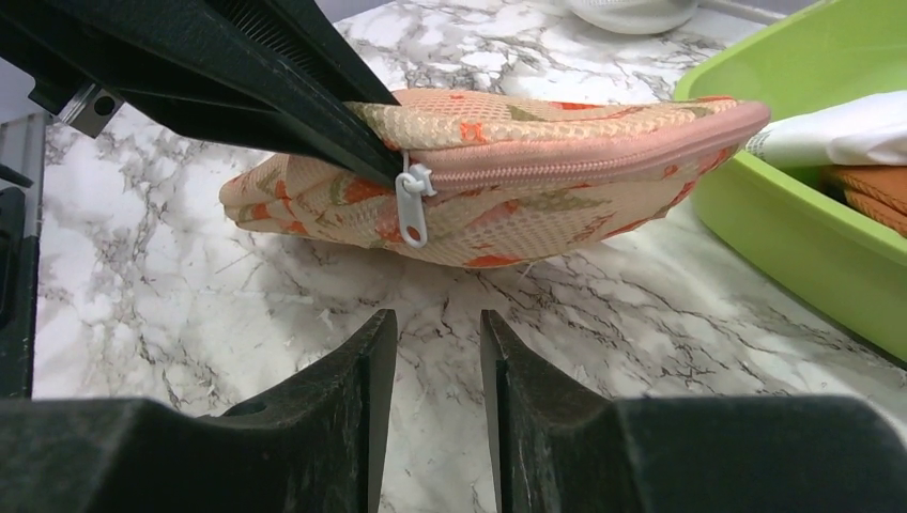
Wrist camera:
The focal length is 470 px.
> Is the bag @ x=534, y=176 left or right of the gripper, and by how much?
Right by 2.4 cm.
